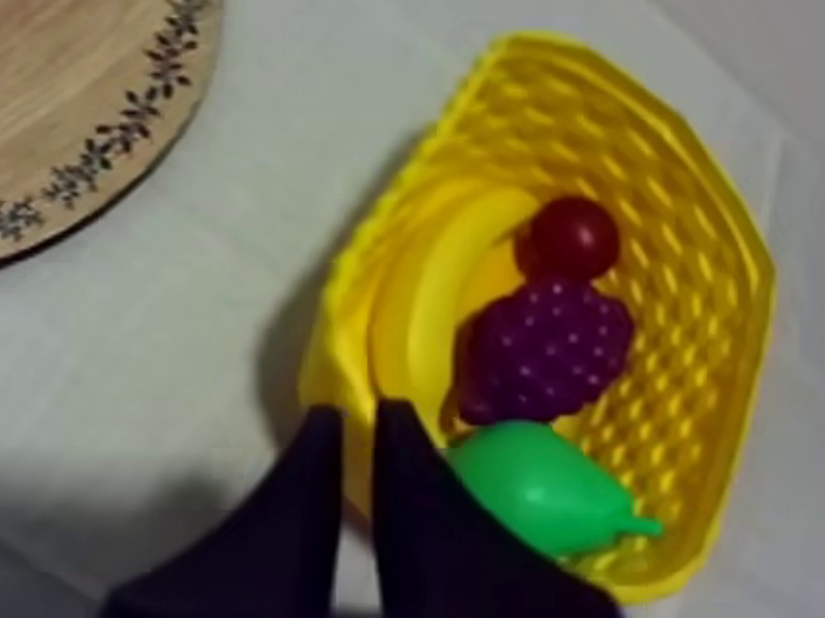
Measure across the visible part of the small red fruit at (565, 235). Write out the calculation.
Actual size ≈ 4.8 cm
Endpoints: (529, 225), (620, 251)
Apparent size = sqrt((620 - 529)^2 + (251 - 225)^2) = 95 px
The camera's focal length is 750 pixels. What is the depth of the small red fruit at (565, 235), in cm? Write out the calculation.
Depth = focal length * actual size / apparent size = 750 * 4.8 / 95 = 37.9 cm
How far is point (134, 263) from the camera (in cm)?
31.0
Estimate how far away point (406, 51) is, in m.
0.417
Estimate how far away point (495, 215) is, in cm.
38.9
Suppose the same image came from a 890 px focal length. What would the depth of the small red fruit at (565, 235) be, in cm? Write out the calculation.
Depth = focal length * actual size / apparent size = 890 * 4.8 / 95 = 45.0 cm
